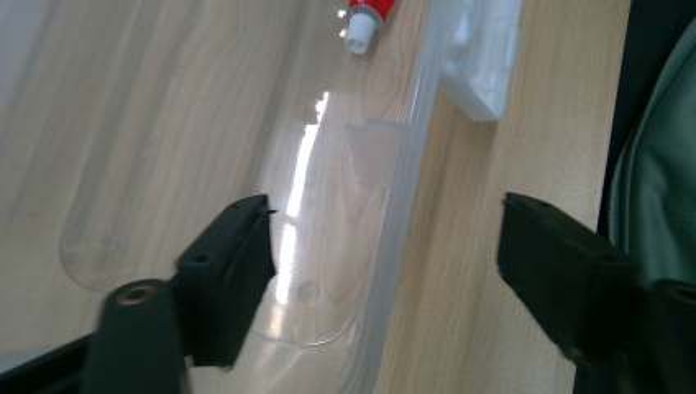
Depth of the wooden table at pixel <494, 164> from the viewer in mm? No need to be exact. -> 197
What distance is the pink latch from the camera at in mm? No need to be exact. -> Pink latch not visible
